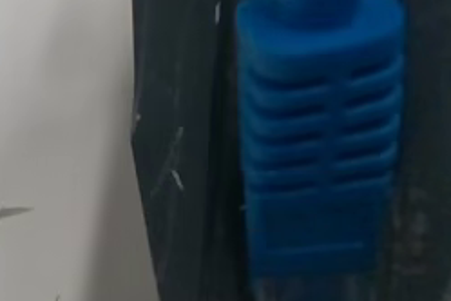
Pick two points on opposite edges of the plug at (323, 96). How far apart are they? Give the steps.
Actual span ~ 1.3 cm
Opposite edges: (238, 96), (403, 96)
Span in pixels = 403 - 238 = 165 px
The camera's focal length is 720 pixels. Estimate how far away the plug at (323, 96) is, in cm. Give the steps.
Depth = focal length * actual span / span in pixels = 720 * 1.3 / 165 = 5.7 cm
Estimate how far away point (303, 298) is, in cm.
6.1
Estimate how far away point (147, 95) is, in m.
0.063
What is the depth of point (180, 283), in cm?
6.4
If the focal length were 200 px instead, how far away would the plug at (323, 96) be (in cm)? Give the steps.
Depth = focal length * actual span / span in pixels = 200 * 1.3 / 165 = 1.6 cm
